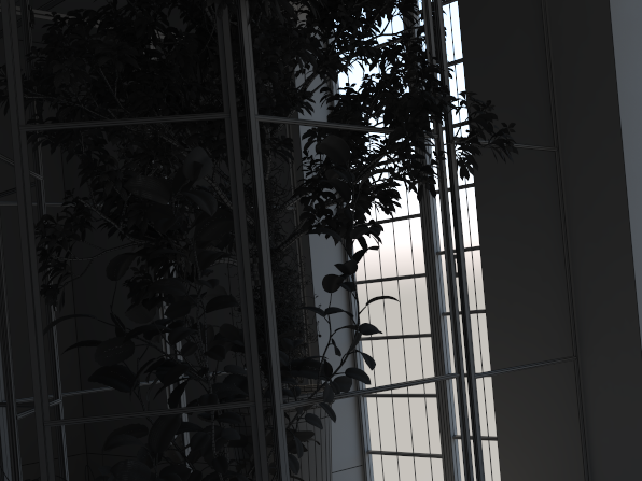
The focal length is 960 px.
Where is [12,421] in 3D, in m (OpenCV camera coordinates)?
(-1.25, 0.74, 3.98)

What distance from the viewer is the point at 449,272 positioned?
4406 millimetres

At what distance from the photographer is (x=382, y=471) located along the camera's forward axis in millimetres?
6951

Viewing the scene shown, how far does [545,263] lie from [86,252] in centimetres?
540

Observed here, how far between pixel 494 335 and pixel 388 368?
5.16 feet

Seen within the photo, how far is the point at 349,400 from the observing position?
7053 millimetres

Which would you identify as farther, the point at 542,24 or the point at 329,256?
the point at 329,256

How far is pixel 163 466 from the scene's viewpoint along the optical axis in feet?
27.7

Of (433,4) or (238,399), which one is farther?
(433,4)

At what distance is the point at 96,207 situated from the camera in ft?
14.2

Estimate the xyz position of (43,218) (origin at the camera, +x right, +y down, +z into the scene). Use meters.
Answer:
(-1.20, -0.09, 4.30)

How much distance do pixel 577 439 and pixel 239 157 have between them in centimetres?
259

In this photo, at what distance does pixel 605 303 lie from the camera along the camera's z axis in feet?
16.1

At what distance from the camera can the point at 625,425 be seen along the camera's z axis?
4.83 m

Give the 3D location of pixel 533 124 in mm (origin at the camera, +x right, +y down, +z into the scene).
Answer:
(1178, -645, 5253)

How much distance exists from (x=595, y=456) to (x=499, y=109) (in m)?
2.01

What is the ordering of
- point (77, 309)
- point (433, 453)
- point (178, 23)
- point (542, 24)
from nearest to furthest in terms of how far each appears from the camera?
point (542, 24) < point (433, 453) < point (178, 23) < point (77, 309)

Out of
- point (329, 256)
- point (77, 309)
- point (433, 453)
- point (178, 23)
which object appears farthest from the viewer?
point (77, 309)

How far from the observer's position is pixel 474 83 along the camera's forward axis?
18.2 feet

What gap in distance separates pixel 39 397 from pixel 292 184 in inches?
145

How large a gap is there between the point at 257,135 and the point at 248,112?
0.30 feet

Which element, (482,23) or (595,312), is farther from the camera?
(482,23)

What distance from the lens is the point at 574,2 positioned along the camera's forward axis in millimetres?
5051
